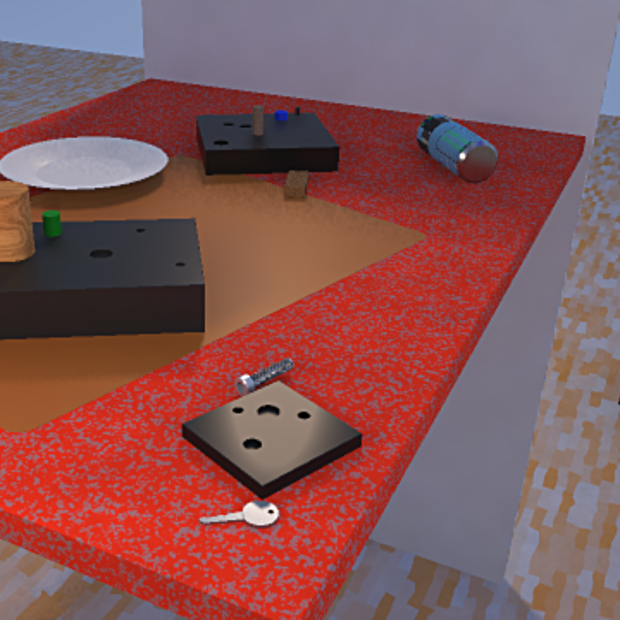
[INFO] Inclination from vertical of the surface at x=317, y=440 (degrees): 90
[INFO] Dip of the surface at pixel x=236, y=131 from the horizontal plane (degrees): 0
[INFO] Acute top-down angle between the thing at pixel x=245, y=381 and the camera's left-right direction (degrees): 47
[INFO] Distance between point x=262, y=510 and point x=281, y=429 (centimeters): 7.4
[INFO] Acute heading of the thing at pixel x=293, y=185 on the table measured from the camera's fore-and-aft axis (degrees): 3
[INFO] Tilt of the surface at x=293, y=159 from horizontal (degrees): 90
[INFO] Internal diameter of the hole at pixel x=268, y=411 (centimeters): 1.6
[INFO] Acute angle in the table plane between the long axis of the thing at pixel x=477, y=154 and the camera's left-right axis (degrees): 74
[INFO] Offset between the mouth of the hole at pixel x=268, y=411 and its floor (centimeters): 0.3
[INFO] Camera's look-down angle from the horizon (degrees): 27
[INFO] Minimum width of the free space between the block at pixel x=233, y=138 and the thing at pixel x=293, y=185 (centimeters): 3.1
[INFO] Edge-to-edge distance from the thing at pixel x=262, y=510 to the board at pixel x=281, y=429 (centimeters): 0.4
